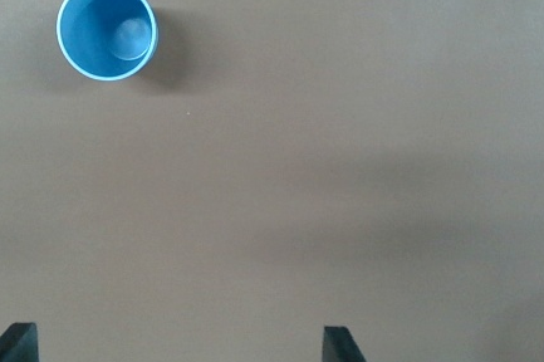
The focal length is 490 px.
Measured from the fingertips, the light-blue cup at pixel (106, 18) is 370 millimeters away.
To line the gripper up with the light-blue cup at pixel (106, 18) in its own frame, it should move 92 millimeters to the left and 161 millimeters up.
